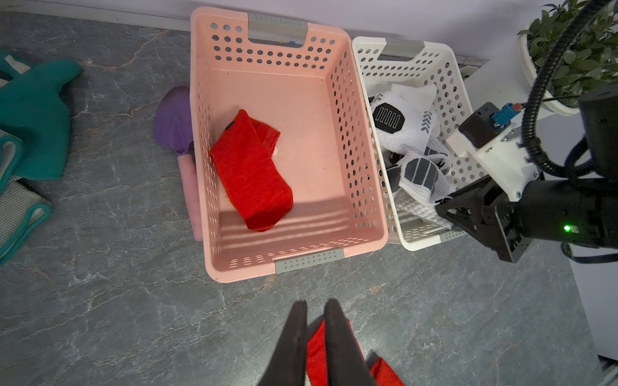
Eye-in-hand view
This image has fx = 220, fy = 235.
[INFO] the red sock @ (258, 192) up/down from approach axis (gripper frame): Down by 49 millimetres
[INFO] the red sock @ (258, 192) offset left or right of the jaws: Left by 73 millimetres
